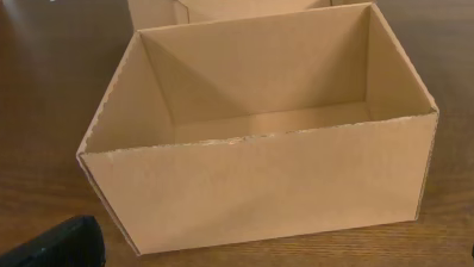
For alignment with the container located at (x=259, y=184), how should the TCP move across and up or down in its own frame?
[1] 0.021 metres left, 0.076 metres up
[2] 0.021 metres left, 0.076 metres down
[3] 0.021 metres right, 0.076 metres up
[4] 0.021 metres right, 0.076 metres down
2
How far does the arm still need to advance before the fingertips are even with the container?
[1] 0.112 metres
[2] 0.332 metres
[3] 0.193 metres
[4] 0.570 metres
1
